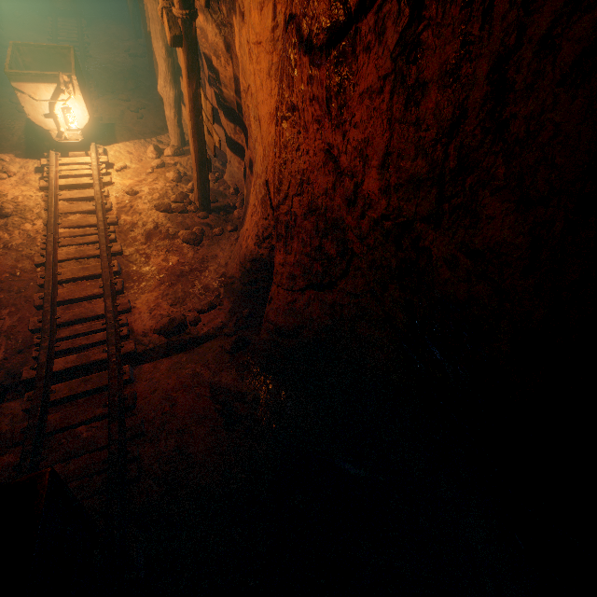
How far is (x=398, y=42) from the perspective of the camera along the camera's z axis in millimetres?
1362

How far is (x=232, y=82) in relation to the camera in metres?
4.71

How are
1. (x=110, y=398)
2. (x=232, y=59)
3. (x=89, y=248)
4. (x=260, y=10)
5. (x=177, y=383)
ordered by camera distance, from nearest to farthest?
(x=260, y=10)
(x=110, y=398)
(x=177, y=383)
(x=232, y=59)
(x=89, y=248)

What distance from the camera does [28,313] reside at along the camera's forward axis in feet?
13.5

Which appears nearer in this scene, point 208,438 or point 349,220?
point 349,220

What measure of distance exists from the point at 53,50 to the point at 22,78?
58.8 inches

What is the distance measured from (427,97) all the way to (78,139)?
7394 mm

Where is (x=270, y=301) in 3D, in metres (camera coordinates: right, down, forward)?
(-0.34, 0.04, 3.55)

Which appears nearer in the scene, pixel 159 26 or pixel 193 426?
pixel 193 426

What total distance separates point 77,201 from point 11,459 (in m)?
4.51

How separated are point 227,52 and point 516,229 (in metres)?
5.12

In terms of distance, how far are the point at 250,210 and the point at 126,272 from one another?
7.55 ft

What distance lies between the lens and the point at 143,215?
5.53 meters

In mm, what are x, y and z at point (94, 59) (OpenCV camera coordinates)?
(-6348, -7452, 9297)

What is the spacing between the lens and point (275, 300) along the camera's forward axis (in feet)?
11.4

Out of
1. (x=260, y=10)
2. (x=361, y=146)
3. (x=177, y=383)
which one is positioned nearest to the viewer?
(x=361, y=146)

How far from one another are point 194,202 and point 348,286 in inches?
180

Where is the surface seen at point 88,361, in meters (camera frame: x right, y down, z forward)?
(-2.58, 0.77, 3.67)

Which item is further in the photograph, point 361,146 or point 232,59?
point 232,59

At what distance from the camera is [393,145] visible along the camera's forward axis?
1551mm

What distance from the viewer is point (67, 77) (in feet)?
17.6

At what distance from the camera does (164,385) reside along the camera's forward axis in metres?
3.57

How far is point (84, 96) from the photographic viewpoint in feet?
19.4
